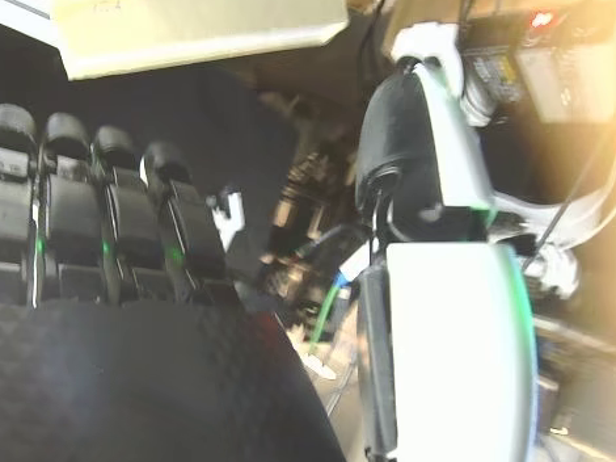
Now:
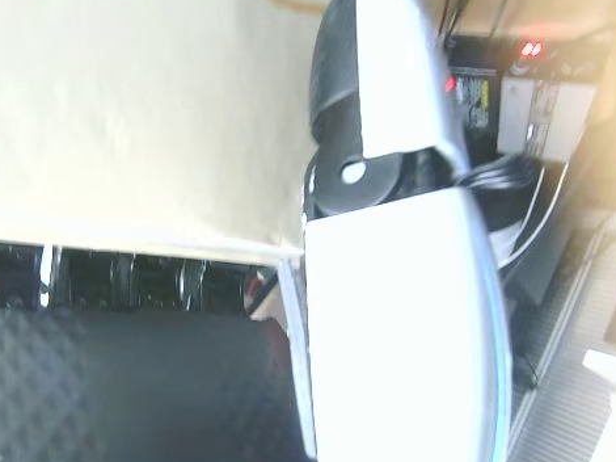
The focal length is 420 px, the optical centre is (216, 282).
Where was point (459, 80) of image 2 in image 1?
[479, 60]
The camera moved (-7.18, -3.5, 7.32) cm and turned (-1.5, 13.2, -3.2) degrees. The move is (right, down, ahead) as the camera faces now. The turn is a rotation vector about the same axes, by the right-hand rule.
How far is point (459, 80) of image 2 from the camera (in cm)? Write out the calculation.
Same point in image 1: (479, 60)
Lens distortion: too large to triangulate
Depth ≈ 49.5 cm
